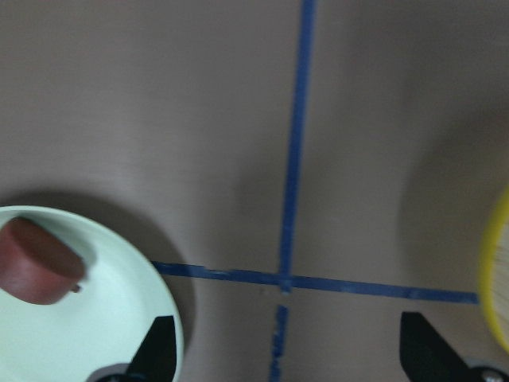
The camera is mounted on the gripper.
In the camera image, does the reddish-brown flat-topped bun fail to be on the gripper's right?
yes
In which direction, left or right, would the reddish-brown flat-topped bun travel across the frame if it were taken away from the middle?
left
